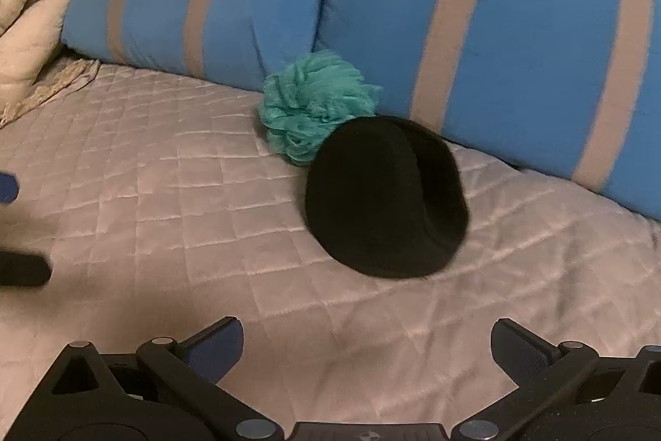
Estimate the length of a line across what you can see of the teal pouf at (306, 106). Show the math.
True span ≈ 12.2 cm
Edge pixels: (266, 137), (357, 69)
Span in the image = √((357 − 266)² + (137 − 69)²) = 114 px
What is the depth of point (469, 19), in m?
0.384
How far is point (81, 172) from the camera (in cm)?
34.0
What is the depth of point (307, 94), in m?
0.365
